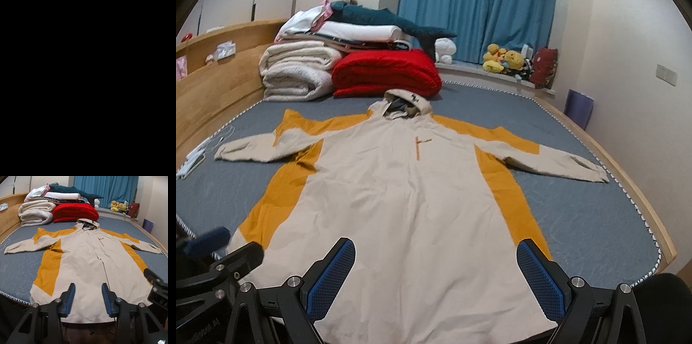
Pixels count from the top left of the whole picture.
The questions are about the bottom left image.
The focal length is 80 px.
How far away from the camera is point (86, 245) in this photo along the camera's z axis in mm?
495

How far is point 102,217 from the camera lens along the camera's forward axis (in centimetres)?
121.6

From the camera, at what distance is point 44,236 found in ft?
1.57

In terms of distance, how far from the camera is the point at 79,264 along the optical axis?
353 millimetres

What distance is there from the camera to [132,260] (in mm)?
416

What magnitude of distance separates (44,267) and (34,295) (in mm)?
151

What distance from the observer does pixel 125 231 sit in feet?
2.73

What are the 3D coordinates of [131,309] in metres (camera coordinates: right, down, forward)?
(0.047, 0.049, 0.057)

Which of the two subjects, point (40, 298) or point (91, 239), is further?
point (91, 239)

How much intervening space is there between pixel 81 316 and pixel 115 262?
30.1 centimetres

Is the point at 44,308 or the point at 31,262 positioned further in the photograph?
the point at 31,262

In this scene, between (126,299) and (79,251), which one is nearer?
(126,299)

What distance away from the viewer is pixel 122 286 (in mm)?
289

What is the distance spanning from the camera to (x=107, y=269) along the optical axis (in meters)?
0.34

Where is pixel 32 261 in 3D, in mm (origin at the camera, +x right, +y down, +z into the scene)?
(-294, 6, 382)

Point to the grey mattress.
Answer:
[12, 269]

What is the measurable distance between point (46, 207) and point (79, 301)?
109.1 cm

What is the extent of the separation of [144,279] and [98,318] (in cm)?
30.9
